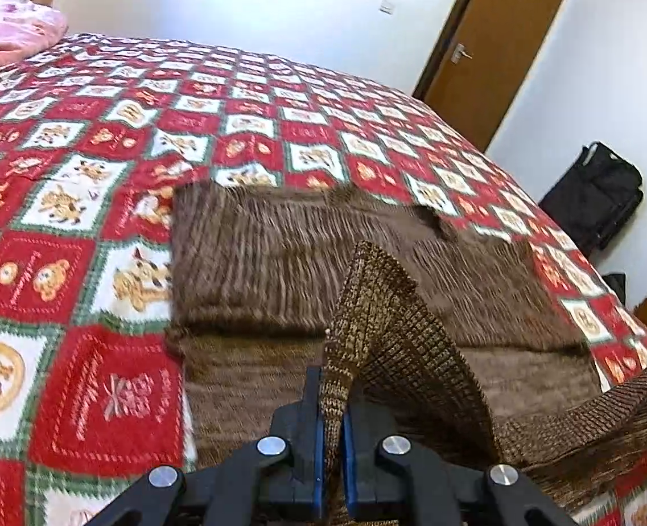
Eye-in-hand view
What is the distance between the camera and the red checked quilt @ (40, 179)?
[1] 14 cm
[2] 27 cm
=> [2]
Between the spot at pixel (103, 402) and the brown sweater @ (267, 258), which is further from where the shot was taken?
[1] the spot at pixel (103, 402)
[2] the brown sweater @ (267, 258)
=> [2]
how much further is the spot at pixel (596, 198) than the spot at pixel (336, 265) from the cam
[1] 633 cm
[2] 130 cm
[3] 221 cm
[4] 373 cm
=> [2]
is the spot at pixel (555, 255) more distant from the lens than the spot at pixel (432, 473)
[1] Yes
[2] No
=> [1]
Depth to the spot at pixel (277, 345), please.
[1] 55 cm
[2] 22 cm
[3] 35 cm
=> [2]
